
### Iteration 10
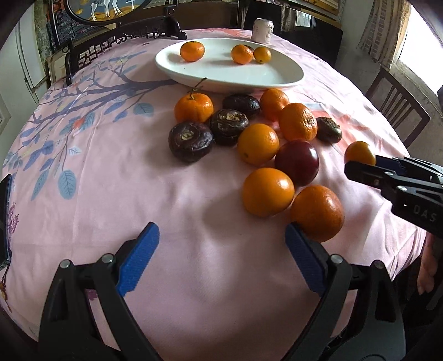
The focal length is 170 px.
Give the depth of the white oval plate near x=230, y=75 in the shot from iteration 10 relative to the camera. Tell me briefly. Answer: That's 24.1 centimetres.

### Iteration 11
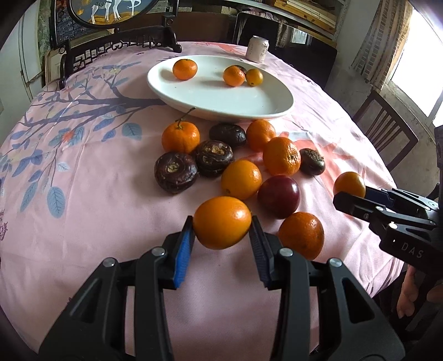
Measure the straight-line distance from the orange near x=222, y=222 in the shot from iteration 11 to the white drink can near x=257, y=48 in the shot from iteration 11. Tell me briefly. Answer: 55.0 centimetres or so.
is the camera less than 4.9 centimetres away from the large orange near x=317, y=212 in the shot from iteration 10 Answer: nope
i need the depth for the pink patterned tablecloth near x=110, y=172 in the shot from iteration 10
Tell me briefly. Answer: Depth: 13.9 centimetres.
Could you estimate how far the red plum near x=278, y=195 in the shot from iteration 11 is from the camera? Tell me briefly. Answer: Around 13.8 centimetres.
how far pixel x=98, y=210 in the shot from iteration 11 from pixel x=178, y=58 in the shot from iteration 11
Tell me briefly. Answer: Estimated: 32.4 centimetres.
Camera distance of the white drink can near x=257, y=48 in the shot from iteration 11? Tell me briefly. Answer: About 42.1 centimetres.
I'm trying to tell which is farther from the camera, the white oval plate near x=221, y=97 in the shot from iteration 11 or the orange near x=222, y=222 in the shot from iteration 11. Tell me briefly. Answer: It's the white oval plate.
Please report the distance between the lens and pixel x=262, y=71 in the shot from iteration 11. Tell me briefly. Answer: Looks like 32.1 centimetres.
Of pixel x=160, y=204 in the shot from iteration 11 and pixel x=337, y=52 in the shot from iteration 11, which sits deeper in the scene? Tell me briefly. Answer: That's pixel x=337, y=52 in the shot from iteration 11.
